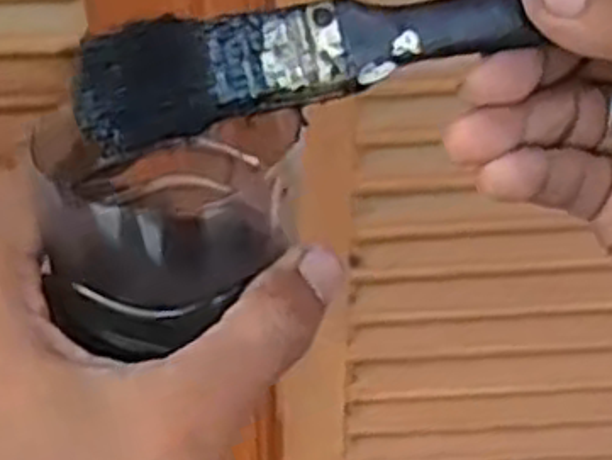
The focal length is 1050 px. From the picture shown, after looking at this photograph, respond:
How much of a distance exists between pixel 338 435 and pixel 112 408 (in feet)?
1.56

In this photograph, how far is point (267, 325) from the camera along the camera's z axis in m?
0.25

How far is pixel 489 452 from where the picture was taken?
719 millimetres

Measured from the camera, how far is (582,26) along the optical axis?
0.830 feet

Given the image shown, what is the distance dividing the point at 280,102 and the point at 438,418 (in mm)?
480

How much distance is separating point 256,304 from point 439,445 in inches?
19.18

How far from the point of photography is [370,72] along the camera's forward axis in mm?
260

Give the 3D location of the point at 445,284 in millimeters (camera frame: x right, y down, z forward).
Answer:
(83, 33, 645)

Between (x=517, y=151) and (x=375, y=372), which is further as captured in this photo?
(x=375, y=372)

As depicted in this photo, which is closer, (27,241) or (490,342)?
(27,241)

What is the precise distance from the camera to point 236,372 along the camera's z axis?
0.25 meters

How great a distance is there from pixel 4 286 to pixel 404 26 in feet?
0.38

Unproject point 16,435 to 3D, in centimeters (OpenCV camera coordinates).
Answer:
(-6.8, 4.8, 24.3)

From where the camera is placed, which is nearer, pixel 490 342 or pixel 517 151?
pixel 517 151

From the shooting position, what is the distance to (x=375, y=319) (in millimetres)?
663

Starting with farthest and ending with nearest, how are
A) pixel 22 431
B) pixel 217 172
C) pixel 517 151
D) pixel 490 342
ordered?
1. pixel 490 342
2. pixel 217 172
3. pixel 517 151
4. pixel 22 431

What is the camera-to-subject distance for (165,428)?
0.803 feet

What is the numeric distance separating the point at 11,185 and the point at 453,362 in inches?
17.85

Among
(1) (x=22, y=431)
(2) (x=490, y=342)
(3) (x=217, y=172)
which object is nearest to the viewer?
(1) (x=22, y=431)

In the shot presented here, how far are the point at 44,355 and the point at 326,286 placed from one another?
0.240 feet

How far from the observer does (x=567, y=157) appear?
28.3 centimetres

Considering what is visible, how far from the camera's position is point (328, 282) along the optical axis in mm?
272

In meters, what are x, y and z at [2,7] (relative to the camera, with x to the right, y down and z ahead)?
(-0.160, -0.117, 0.542)
